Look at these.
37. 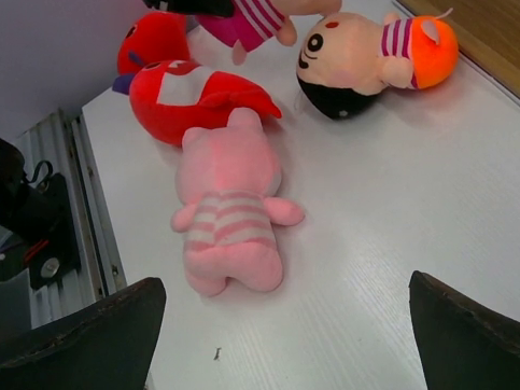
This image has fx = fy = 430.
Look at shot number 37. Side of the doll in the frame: right.
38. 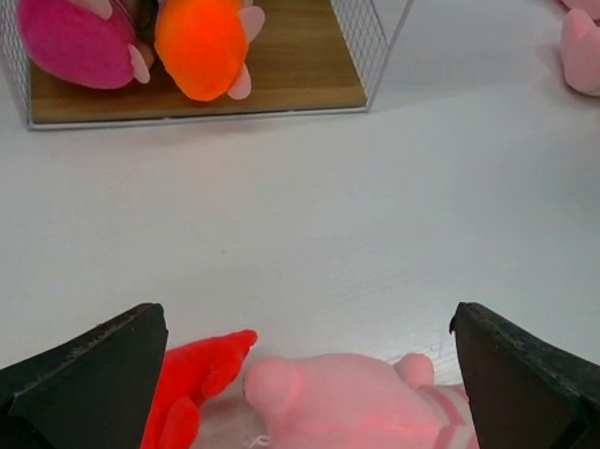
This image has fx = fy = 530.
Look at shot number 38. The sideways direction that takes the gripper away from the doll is right.
